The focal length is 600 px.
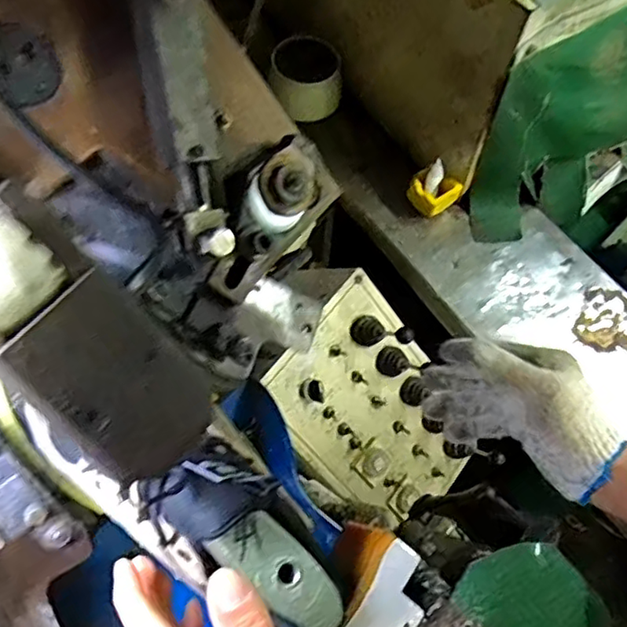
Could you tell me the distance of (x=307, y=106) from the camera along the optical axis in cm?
95.2

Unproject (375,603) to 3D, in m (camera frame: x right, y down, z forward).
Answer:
(0.040, 0.183, 0.380)

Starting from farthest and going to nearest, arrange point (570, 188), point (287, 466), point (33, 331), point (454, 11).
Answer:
point (570, 188)
point (454, 11)
point (287, 466)
point (33, 331)

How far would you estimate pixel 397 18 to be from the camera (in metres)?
0.81

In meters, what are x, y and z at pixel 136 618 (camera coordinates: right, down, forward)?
(-0.093, 0.161, 0.316)

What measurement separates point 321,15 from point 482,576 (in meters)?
0.84

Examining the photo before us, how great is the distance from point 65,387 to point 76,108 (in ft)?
0.74

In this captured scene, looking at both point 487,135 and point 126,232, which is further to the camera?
point 487,135

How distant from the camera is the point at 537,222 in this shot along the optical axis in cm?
91.7

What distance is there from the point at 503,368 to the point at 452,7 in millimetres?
491

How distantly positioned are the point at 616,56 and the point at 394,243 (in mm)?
382

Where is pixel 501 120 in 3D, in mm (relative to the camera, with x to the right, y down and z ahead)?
(247, -253, 788)

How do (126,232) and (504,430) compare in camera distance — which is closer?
(126,232)

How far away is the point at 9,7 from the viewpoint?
0.34 metres

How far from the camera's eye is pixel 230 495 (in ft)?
1.04

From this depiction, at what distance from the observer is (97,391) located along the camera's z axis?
0.645 ft

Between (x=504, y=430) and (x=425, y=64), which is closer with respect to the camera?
(x=504, y=430)

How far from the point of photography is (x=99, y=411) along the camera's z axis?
196 millimetres

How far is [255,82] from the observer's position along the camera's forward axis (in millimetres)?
415

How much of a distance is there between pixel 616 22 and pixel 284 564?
0.76 meters

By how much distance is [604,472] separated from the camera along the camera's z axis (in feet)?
1.38

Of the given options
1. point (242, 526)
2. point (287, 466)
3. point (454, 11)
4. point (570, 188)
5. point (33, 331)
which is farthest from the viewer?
point (570, 188)

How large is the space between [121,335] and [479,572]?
1.013 ft
